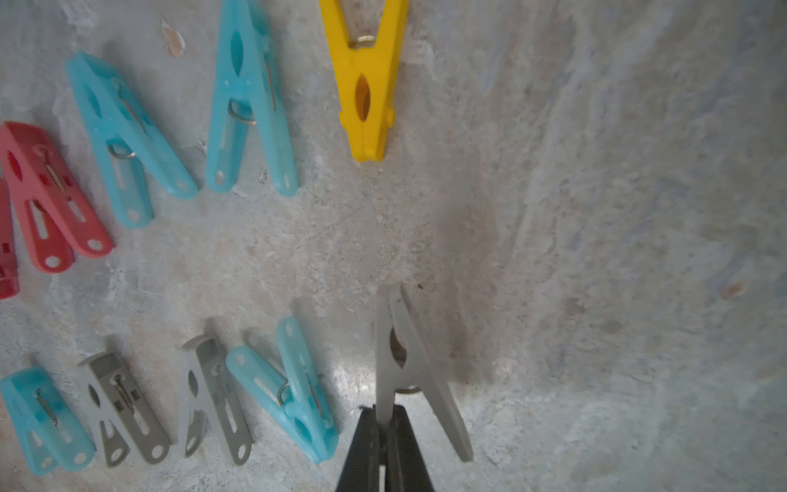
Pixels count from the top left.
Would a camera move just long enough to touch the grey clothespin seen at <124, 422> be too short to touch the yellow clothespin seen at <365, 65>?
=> no
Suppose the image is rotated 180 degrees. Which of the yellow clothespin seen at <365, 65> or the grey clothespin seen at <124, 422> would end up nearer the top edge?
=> the grey clothespin
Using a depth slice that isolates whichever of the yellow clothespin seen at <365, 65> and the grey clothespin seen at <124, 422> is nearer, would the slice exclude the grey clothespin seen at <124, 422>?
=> yes
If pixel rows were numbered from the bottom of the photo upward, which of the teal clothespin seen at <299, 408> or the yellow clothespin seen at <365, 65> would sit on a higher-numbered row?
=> the yellow clothespin
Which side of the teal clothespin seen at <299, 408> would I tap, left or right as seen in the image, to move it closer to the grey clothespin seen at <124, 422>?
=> right
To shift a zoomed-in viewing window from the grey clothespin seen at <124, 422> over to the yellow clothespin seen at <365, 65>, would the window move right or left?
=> right
